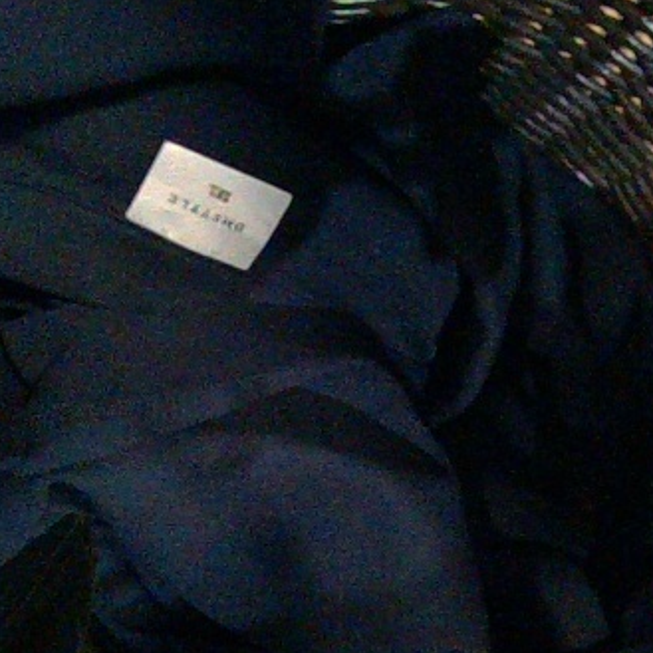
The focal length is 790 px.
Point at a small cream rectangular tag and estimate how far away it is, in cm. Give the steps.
Location: (209, 203)
Opposite edges: (143, 180), (273, 235)
Size in pixels = √((273 − 143)² + (235 − 180)²) = 141 px
True size ≈ 3.7 cm
Distance = focal length × true size / size in pixels = 790 × 3.7 / 141 = 20.7 cm
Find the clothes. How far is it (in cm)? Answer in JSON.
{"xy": [288, 465], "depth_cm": 20.3}
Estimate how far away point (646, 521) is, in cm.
27.9
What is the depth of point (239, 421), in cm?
20.2
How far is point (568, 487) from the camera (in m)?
0.276
